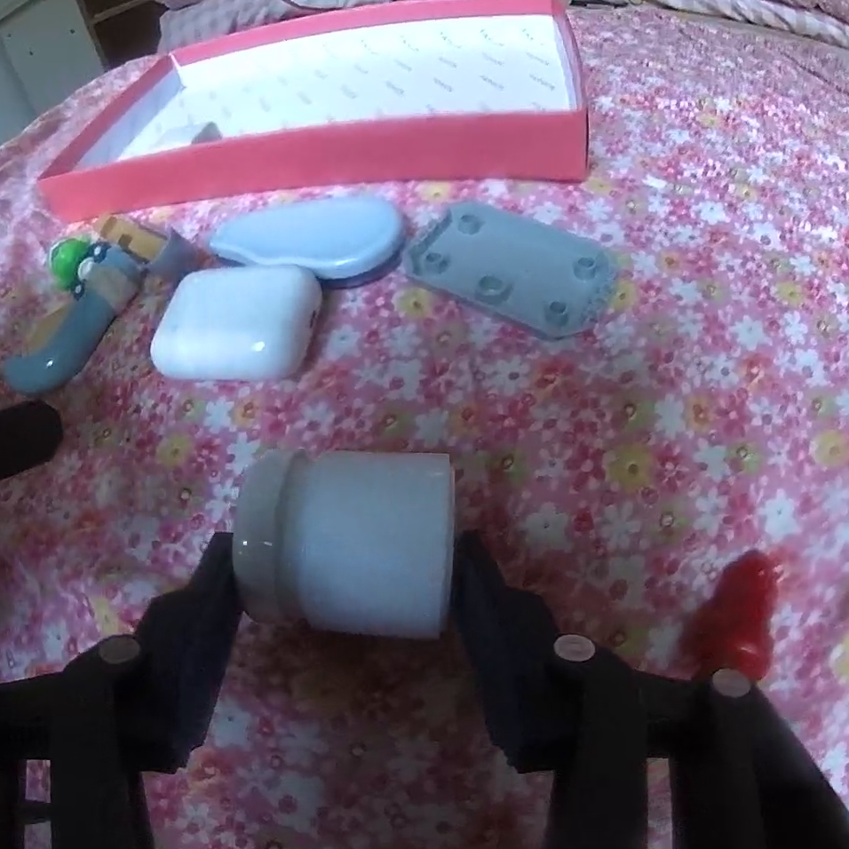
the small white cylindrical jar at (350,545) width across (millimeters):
42
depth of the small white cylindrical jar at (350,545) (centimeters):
10.0
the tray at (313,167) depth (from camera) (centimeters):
21.5
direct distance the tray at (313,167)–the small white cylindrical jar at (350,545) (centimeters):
17.2
